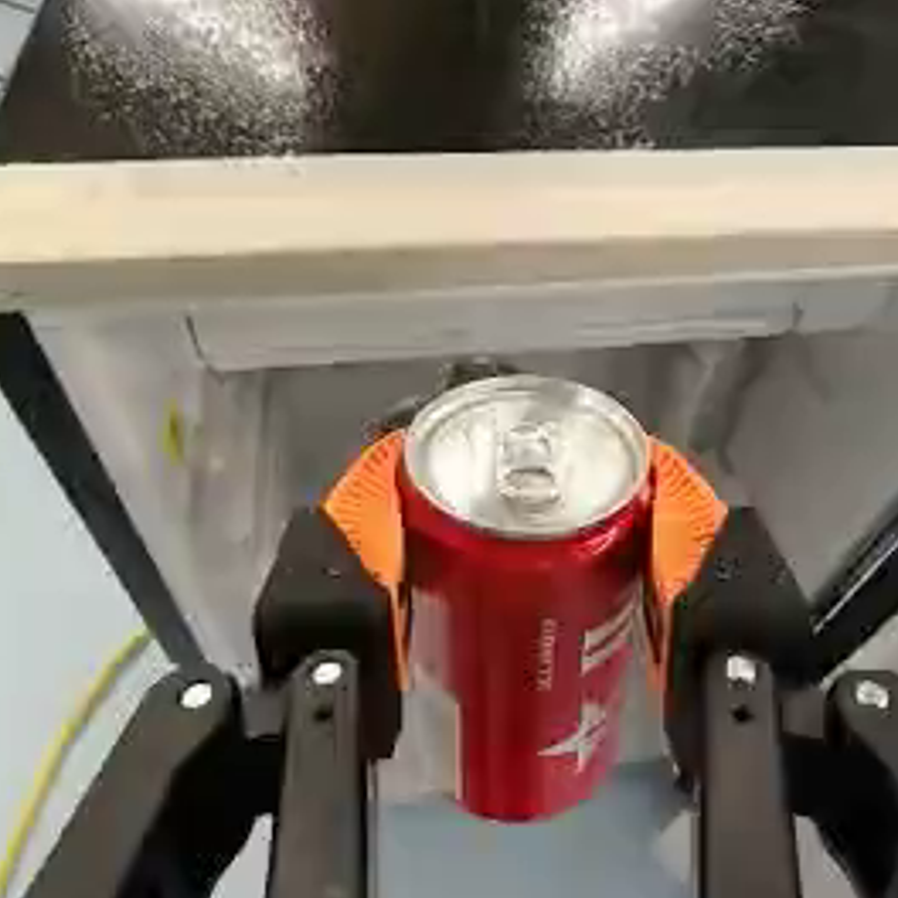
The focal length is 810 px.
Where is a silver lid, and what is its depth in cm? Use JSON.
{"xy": [532, 460], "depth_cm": 17.6}
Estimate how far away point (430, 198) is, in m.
0.29
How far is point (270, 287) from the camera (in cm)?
27.2
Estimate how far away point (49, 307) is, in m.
0.26
